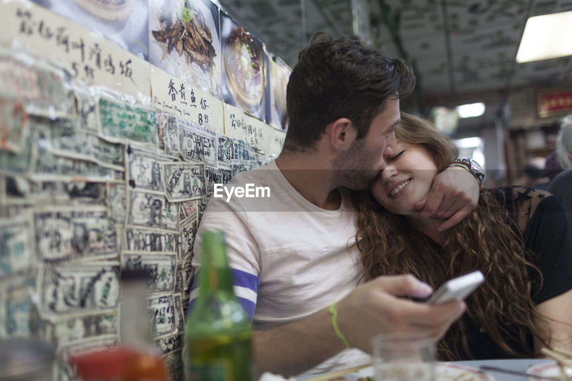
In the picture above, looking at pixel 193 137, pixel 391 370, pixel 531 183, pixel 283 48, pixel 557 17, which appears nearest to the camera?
pixel 391 370

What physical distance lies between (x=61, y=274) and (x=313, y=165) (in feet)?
2.93

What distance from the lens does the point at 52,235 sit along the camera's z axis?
2.54 feet

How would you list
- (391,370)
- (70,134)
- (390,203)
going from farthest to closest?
1. (390,203)
2. (70,134)
3. (391,370)

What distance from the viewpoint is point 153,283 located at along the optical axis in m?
1.06

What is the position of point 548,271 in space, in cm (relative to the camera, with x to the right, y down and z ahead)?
(86, 26, 135)

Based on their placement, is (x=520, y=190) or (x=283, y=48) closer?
(x=520, y=190)

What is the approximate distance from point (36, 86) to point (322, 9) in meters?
3.71

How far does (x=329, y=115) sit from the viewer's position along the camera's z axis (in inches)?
55.5

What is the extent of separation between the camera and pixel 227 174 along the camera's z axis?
1521 millimetres

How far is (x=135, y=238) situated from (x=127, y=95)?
13.7 inches

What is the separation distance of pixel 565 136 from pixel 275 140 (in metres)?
2.45

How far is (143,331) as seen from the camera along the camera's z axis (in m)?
0.57

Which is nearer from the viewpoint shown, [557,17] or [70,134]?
[70,134]

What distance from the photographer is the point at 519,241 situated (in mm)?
1436

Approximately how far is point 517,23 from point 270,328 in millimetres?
5417

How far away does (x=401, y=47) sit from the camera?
5.55 m

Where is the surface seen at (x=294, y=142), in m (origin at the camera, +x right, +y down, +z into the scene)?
(0.03, -0.17, 1.50)

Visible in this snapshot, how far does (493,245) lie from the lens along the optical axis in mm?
1431

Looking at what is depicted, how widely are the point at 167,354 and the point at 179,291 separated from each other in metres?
0.17

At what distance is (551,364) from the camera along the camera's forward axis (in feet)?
2.83

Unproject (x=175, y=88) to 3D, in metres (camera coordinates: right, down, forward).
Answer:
(-0.33, -0.30, 1.22)

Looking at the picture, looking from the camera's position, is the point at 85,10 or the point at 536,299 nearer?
the point at 85,10
